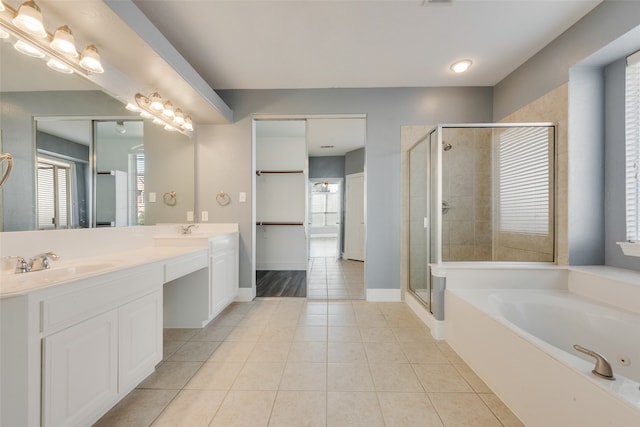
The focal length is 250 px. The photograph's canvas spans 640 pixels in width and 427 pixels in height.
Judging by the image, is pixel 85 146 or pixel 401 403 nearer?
pixel 401 403

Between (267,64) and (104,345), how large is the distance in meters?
2.56

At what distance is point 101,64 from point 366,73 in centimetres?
228

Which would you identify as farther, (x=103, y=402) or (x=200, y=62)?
(x=200, y=62)

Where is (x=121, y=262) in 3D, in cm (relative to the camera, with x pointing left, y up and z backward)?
(121, -30, -153)

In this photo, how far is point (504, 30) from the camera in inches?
81.1

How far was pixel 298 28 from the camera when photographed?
2.02 meters

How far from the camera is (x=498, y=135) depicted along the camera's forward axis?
2635mm

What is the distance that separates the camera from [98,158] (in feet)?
5.96

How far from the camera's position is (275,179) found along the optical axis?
4.79 meters

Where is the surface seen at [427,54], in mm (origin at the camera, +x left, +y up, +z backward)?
(-1018, 1506, -2365)

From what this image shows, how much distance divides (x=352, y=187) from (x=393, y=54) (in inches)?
140

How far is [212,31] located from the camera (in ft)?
6.73

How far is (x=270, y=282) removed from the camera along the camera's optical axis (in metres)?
3.88

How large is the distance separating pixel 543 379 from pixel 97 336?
2084mm

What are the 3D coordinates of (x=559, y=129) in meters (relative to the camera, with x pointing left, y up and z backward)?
(-2.03, 0.71, -2.12)

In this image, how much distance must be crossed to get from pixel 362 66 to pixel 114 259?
2704mm

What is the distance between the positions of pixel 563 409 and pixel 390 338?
3.92 ft

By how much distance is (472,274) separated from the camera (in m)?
2.14

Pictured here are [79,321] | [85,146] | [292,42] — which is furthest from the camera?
[292,42]

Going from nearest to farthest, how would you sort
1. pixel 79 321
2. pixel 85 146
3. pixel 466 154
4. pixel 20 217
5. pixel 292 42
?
1. pixel 79 321
2. pixel 20 217
3. pixel 85 146
4. pixel 292 42
5. pixel 466 154

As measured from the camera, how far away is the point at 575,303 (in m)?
1.77
